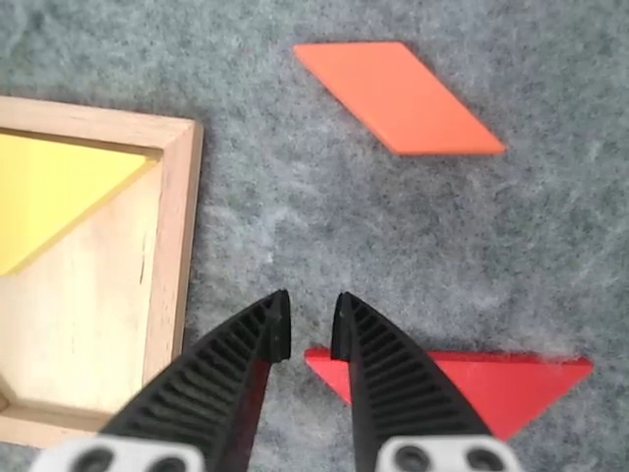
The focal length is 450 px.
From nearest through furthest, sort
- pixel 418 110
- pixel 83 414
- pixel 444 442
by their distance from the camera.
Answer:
pixel 444 442 < pixel 418 110 < pixel 83 414

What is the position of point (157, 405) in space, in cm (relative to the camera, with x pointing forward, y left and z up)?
(8.3, 2.8, -3.3)

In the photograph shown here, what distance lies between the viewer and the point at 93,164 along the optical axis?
0.493 feet

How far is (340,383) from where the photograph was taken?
0.497 feet

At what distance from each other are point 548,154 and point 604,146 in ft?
0.059

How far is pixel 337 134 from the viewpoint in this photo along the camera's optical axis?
15.3cm

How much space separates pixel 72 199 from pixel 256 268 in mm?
67

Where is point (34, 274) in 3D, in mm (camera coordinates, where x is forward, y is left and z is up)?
(163, 101, -16)

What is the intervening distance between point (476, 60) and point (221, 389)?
0.421 ft

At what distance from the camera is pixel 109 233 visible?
15.9cm

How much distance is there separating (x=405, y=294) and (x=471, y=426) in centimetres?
7.6

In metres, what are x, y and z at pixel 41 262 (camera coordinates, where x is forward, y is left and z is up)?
(0.163, 0.098, -0.011)

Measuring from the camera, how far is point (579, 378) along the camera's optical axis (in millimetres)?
146

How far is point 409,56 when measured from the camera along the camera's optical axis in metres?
0.141

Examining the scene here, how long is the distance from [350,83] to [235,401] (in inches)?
4.03

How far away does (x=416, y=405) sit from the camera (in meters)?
0.086

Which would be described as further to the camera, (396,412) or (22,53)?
(22,53)

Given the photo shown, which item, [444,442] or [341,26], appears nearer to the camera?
[444,442]

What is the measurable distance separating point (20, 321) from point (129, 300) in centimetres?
4.3

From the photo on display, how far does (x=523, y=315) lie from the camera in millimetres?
152

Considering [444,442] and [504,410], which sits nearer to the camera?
[444,442]

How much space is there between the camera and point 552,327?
0.152 m

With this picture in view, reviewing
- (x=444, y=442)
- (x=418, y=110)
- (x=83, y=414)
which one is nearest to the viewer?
(x=444, y=442)
